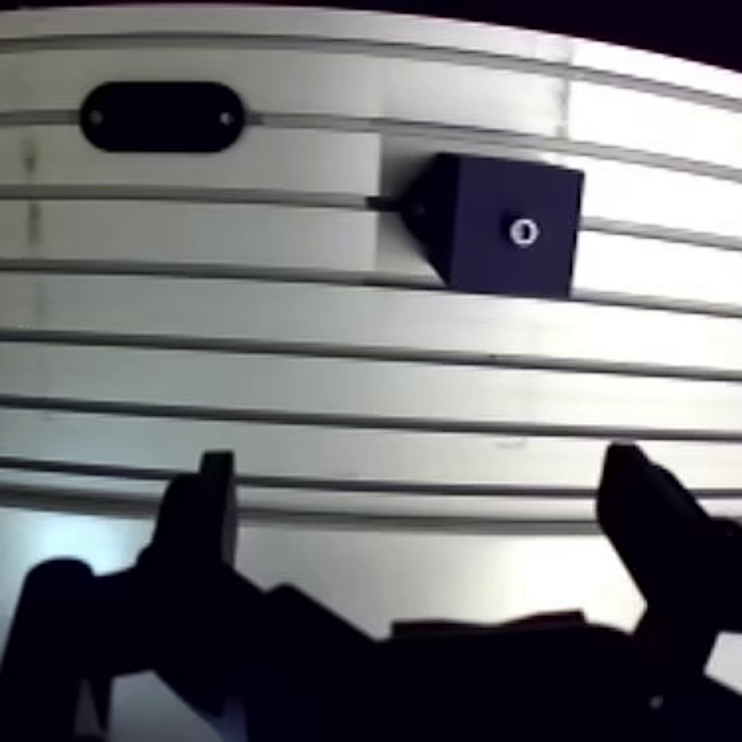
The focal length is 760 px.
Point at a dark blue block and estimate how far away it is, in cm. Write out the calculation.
Position in the image: (502, 223)
Endpoints: (480, 293), (493, 159)
Apparent size = √((493 - 480)² + (293 - 159)²) = 135 px
Physical size ≈ 7.6 cm
Distance = focal length · physical size / apparent size = 760 · 7.6 / 135 = 42.8 cm
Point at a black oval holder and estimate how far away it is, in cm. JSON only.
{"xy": [160, 117], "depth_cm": 44.3}
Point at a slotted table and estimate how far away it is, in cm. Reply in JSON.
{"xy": [243, 375], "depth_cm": 51.4}
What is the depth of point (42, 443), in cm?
53.3
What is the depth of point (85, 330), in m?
0.50
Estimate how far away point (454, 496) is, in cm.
54.3
